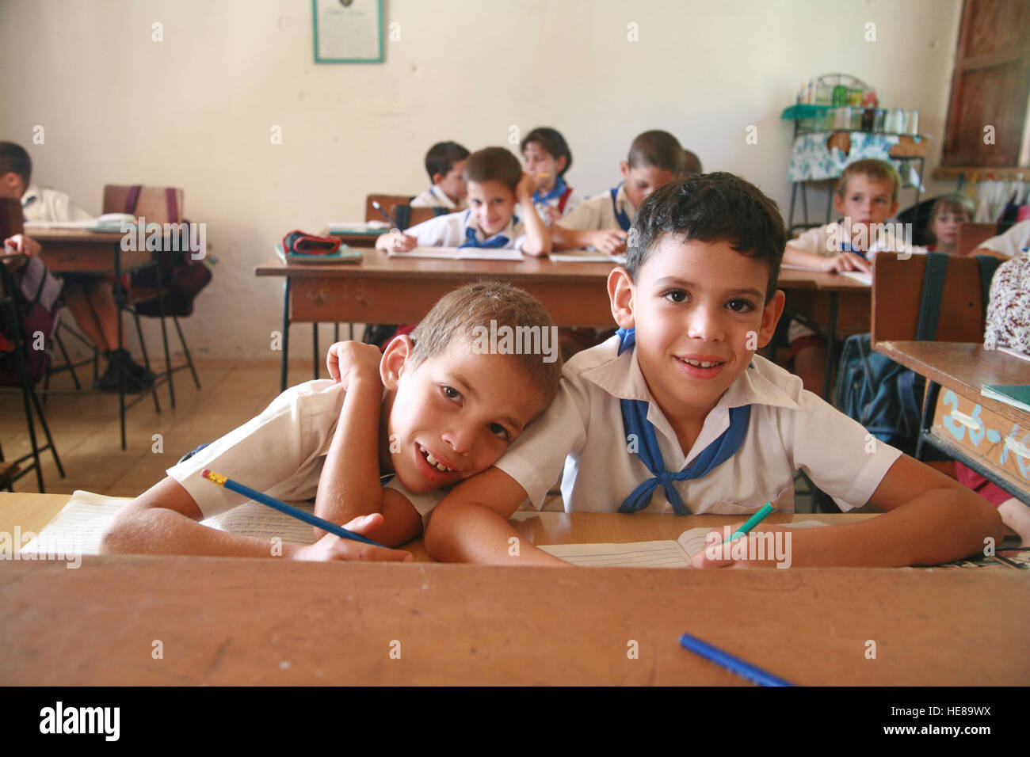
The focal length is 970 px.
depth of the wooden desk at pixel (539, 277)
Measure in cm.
Somewhere near 211.1 centimetres.

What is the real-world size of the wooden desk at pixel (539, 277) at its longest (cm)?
134.1 centimetres or so.

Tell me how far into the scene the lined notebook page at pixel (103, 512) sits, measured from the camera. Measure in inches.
The depth is 41.1 inches.

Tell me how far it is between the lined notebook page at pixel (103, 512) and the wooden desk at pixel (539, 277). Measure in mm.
About 1234 millimetres apart.

